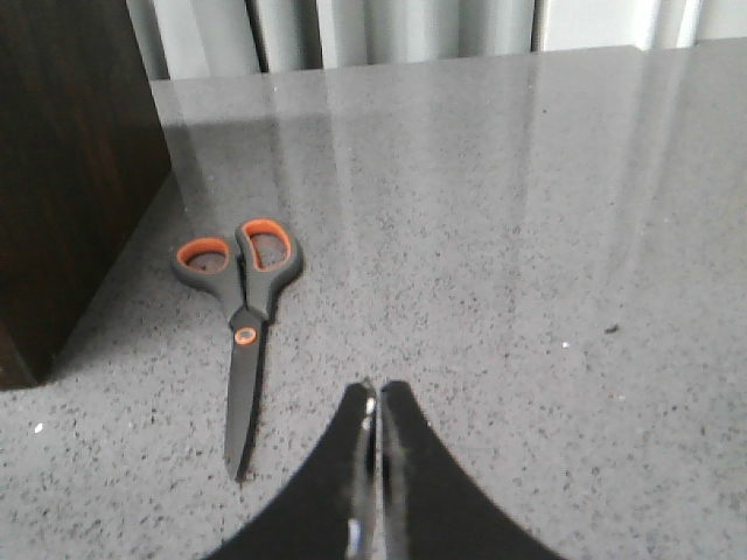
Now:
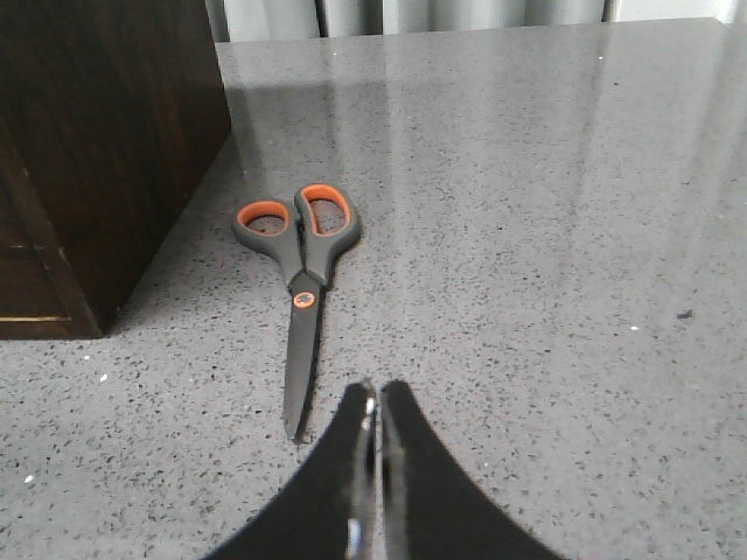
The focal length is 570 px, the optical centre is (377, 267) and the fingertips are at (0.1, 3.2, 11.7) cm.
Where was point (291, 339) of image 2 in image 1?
[233, 376]
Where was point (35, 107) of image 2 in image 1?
out of view
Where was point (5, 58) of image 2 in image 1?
out of view
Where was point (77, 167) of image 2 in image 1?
[3, 215]
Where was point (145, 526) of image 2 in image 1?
out of view
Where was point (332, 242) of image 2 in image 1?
[273, 276]
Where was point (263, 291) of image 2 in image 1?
[204, 329]
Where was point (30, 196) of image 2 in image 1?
out of view
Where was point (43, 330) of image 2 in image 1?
out of view
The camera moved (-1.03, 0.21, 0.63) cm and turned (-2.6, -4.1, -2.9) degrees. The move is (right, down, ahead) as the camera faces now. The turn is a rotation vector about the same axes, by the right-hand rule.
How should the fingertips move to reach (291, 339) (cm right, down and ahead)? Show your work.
In image 1: (233, 376)
Lens distortion: small
Without the rotation = (233, 376) rotated by (2.6, 4.1, 2.9) degrees = (272, 342)
Parallax in x = 272 - 291 = -19 px
Pixels from centre = 272 - 377 = -105 px
Depth = (focal length * move right - pixels from centre * move ahead) / parallax = (570 * (-1.03) - (-105) * 0.63) / (-19) = (-587.1 - (-66.15)) / (-19) = -520.95 / (-19) = 27.4 cm
Right of the camera = (x - centre x) * depth / focal length = (291 - 377) * 27.4 / 570 = -4.1 cm
Down from the camera = (y - centre y) * depth / focal length = (339 - 267) * 27.4 / 570 = 3.5 cm
Offset = (right, down, depth) - fingertips = (-4.1, 3.5, 27.4) - (0.1, 3.2, 11.7) = (-4.2, 0.3, 15.7) cm
Between the fingers? no
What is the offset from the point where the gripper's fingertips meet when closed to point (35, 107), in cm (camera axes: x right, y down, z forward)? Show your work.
In image 1: out of view, so can't triangulate
Depth by eye ≈ 24.1 cm
Right of the camera ≈ -14.3 cm
Down from the camera ≈ -6.7 cm
Offset = (right, down, depth) - fingertips = (-14.3, -6.7, 24.1) - (0.1, 3.2, 11.7) = (-14.4, -9.9, 12.4) cm
Between the fingers? no
